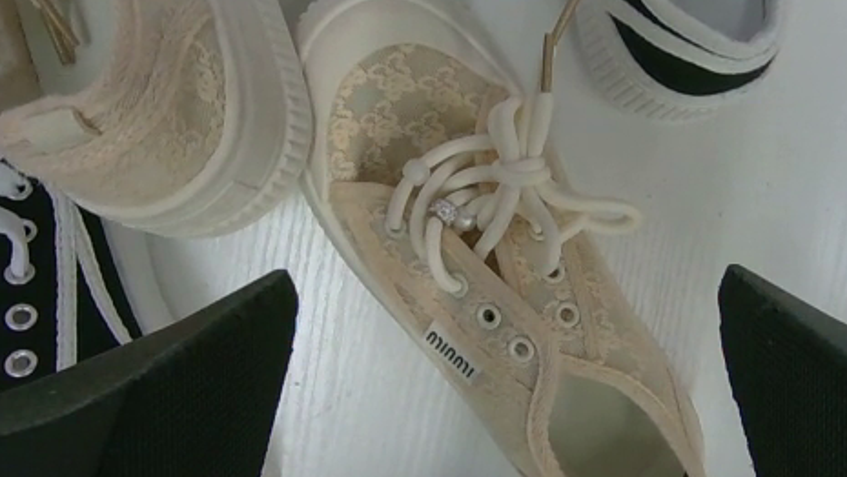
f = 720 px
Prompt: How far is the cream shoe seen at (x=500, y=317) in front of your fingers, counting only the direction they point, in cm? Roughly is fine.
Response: ~4 cm.

